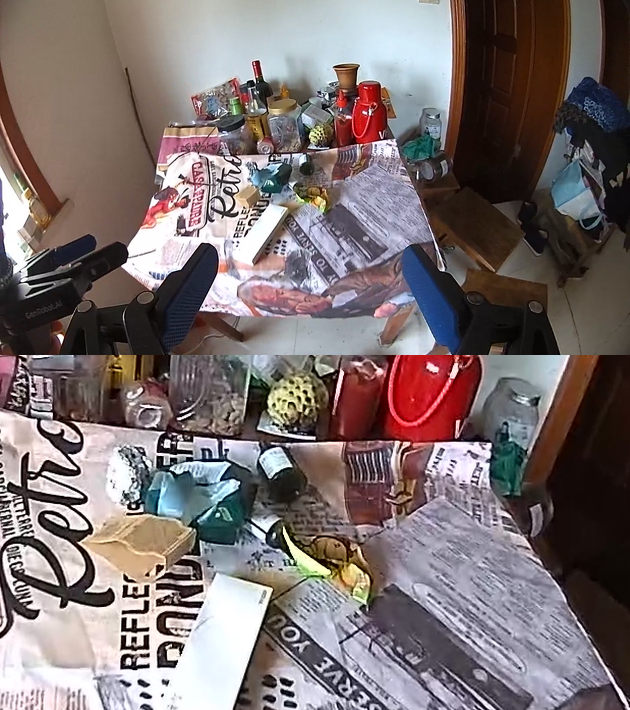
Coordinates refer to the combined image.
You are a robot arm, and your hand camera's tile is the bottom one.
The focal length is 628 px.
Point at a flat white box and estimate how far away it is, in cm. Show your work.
Position in the image: (215, 664)
Endpoints: (182, 651), (245, 673)
Apparent span = √((245 - 182)² + (673 - 651)²) = 67 px
Actual span ≈ 4.9 cm
Depth = focal length · actual span / apparent span = 628 · 4.9 / 67 = 45.9 cm
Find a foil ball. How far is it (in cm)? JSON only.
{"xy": [126, 474], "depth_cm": 57.1}
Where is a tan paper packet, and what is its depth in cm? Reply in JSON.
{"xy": [139, 542], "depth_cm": 49.7}
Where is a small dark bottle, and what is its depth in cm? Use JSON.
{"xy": [282, 471], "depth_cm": 62.5}
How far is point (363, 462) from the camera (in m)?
0.732
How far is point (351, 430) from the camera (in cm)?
77.4
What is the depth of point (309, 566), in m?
0.525
